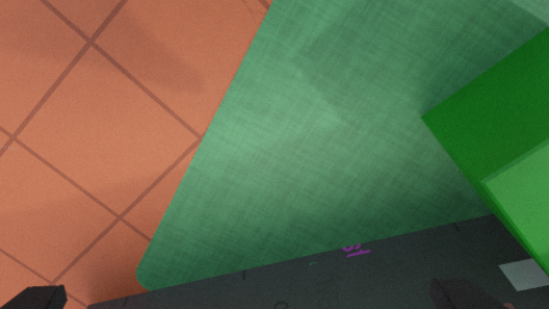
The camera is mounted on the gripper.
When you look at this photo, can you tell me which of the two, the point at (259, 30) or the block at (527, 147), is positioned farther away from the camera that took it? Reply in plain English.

My answer is the point at (259, 30).

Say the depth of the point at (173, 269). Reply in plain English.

0.180 metres from the camera.

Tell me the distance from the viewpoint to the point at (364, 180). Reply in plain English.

Around 0.163 metres.

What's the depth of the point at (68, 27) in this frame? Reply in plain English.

About 0.137 metres.

